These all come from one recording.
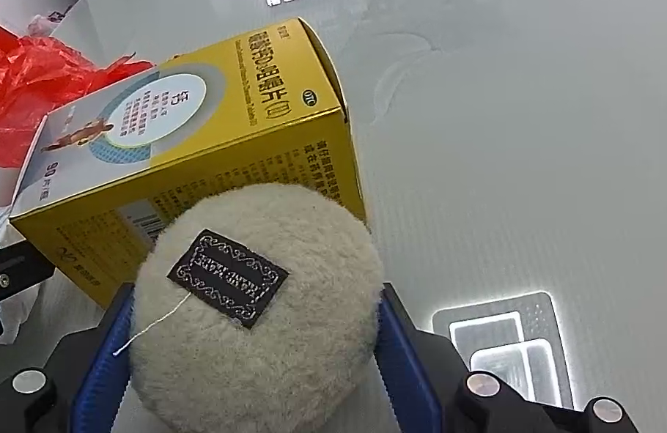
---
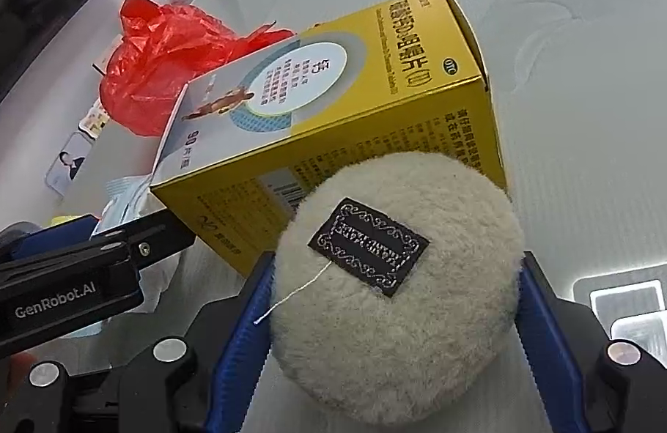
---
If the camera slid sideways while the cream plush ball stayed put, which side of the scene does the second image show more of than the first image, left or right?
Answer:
left
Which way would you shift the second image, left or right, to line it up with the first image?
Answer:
left
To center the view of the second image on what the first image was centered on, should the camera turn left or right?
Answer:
right
